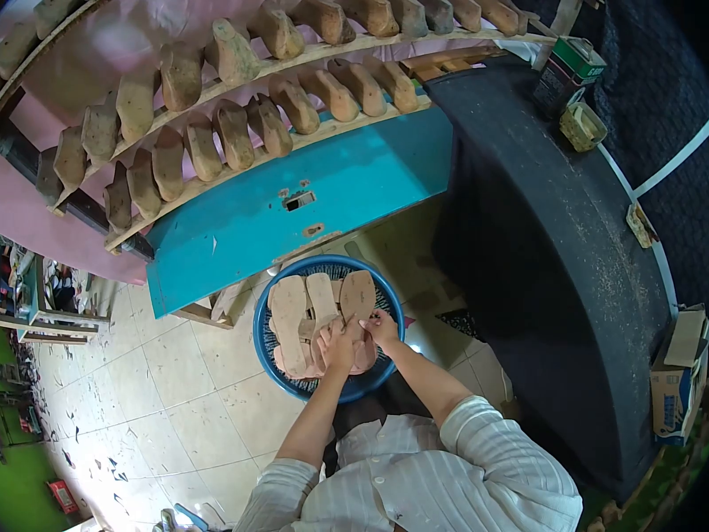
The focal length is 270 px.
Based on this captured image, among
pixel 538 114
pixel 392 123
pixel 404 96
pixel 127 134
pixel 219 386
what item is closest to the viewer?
pixel 127 134

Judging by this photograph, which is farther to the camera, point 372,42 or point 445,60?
point 445,60

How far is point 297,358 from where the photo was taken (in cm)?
62.4

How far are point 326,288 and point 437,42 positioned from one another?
107.1 cm

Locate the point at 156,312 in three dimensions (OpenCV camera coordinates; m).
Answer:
(-0.593, 0.141, 0.658)

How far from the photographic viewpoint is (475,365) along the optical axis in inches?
46.83

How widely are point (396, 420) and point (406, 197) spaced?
576 millimetres

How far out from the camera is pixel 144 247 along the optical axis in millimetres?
657

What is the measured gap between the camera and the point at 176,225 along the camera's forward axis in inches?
28.35

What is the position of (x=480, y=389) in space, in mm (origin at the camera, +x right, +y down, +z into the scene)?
(650, 619, 1177)

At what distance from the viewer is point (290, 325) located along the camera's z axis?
2.073ft

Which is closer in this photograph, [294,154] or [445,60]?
[445,60]

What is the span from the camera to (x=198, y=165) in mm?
439

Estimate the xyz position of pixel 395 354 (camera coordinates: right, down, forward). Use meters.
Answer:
(0.086, 0.180, 0.537)

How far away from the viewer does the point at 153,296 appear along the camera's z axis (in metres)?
0.665

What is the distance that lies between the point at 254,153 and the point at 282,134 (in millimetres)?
82

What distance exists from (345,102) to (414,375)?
1.764ft

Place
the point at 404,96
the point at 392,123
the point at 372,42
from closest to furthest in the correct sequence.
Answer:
the point at 372,42, the point at 404,96, the point at 392,123

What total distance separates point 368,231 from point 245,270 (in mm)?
810

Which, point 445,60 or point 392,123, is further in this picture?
point 392,123

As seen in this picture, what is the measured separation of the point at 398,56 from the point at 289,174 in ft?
2.262

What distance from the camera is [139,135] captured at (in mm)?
274

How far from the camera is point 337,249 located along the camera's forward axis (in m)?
1.325
